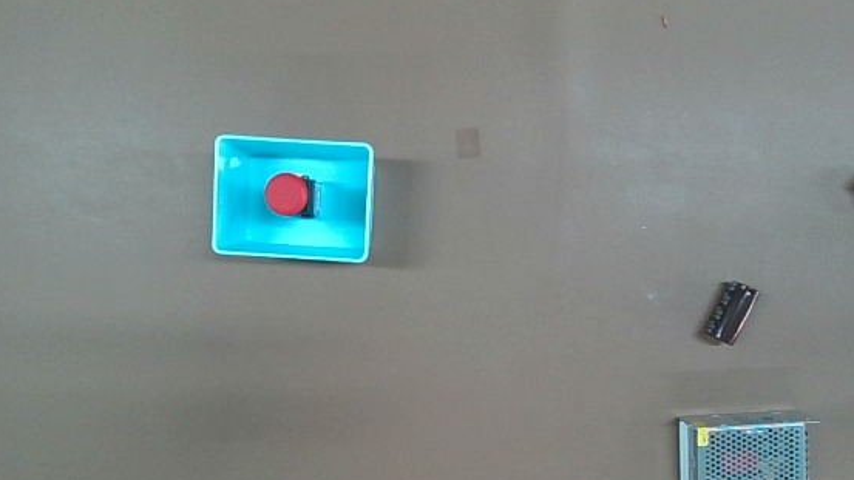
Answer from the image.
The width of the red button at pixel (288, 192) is 4 centimeters.
